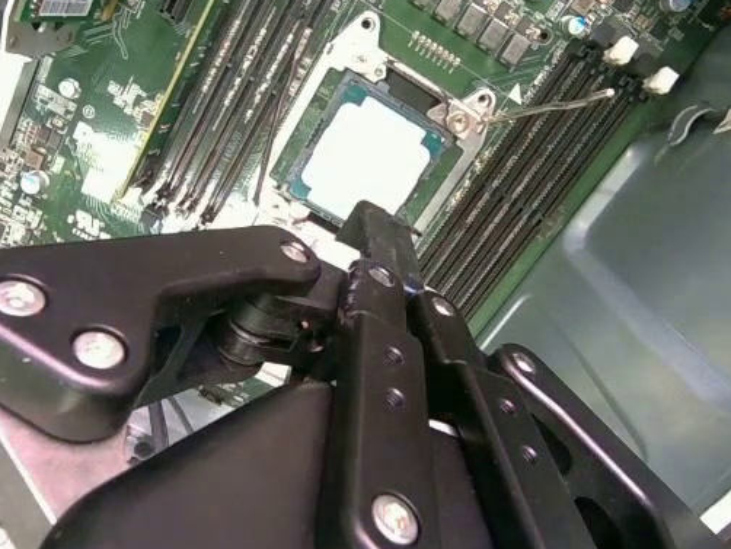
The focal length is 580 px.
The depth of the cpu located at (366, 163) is 24 cm.
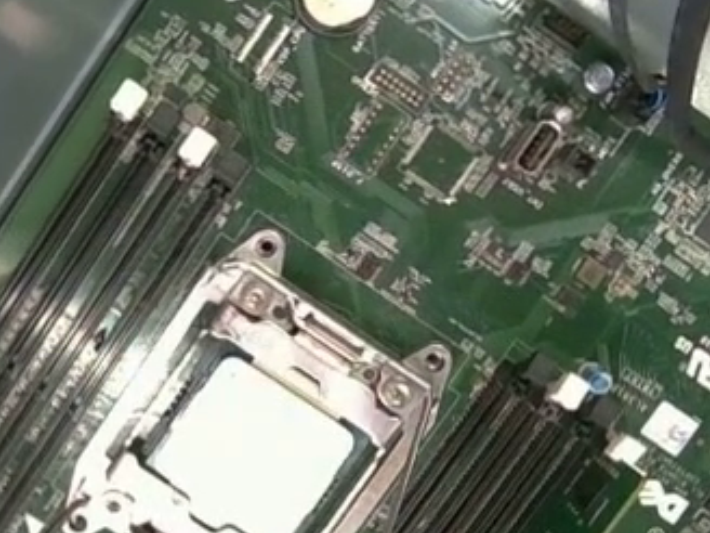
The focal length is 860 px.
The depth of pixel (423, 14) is 23 cm.
